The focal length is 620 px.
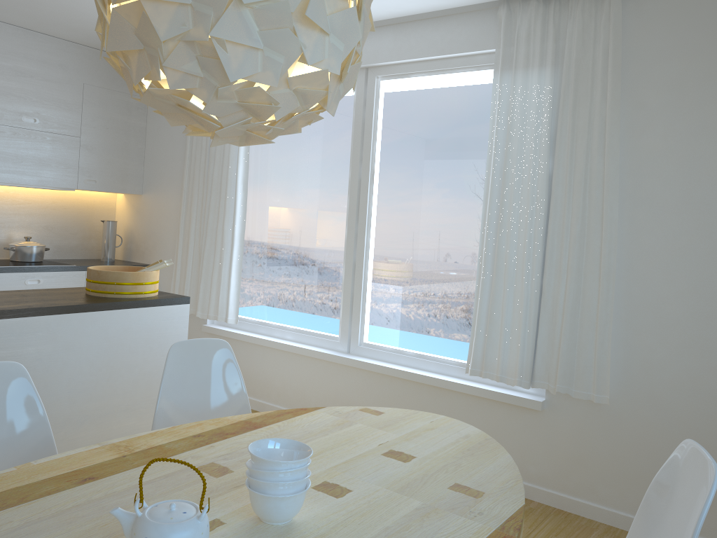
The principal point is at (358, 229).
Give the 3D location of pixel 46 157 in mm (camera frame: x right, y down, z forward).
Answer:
(-2402, -559, 4771)

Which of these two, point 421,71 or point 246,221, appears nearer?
point 421,71

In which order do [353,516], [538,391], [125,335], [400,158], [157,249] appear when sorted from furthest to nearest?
1. [157,249]
2. [400,158]
3. [538,391]
4. [125,335]
5. [353,516]

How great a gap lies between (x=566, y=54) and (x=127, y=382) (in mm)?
2832

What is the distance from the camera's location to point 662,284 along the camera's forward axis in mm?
2990

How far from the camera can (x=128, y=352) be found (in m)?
3.17

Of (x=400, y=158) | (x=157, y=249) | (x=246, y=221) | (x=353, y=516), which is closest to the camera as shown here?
(x=353, y=516)

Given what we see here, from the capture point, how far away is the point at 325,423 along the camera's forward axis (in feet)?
6.99

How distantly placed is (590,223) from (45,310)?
265 centimetres

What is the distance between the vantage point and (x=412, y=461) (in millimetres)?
1831

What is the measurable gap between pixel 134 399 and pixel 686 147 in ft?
9.90

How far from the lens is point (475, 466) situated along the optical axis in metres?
1.82

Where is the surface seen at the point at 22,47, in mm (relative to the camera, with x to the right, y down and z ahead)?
(-2483, -1345, 4583)

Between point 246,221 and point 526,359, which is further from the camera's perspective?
point 246,221

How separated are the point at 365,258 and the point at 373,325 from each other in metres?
0.44

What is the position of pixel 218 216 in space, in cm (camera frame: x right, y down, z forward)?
(-106, -10, 472)

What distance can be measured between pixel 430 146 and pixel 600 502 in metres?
2.18

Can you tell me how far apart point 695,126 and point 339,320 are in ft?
8.01

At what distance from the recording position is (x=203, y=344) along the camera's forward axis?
2.58 m

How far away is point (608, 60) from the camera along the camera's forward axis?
312 cm

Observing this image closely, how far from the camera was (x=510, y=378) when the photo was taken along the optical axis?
329 centimetres

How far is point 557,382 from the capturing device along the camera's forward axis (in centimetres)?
313

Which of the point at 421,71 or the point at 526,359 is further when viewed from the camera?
the point at 421,71
